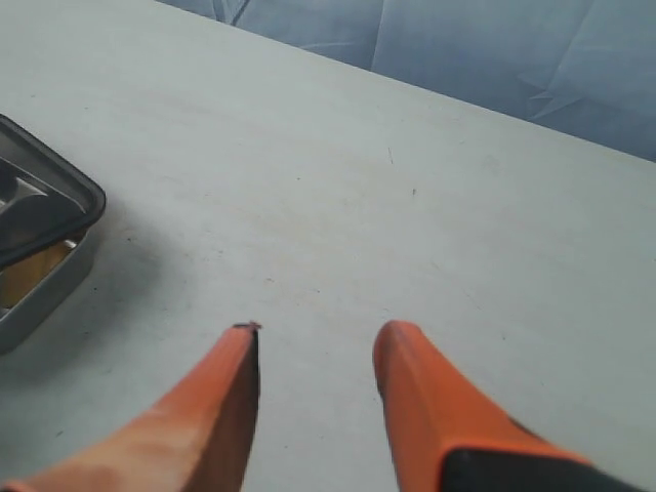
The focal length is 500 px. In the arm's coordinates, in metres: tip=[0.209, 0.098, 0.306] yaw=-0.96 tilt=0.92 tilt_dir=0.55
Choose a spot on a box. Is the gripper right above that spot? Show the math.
Box: pixel (40, 287)
Where the gripper would land: (283, 487)
Error right in the image ~ -0.201 m
Error up in the image ~ 0.136 m
Image right, in the arm's axes = (cos(yaw), sin(yaw)) = (cos(-0.96), sin(-0.96)) = (0.574, -0.819)
Image up, in the arm's axes = (-sin(yaw), cos(yaw)) = (0.819, 0.574)
Move = error right * image right + error up * image up = -0.201 * (0.574, -0.819) + 0.136 * (0.819, 0.574) = (-0.004, 0.243) m
Target = tip + move = (0.209, 0.098) + (-0.004, 0.243) = (0.205, 0.341) m
Length of the move = sqrt((-0.004)**2 + 0.243**2) = 0.243 m
Lined up (within 0.02 m)? 0.243 >= 0.02, so no
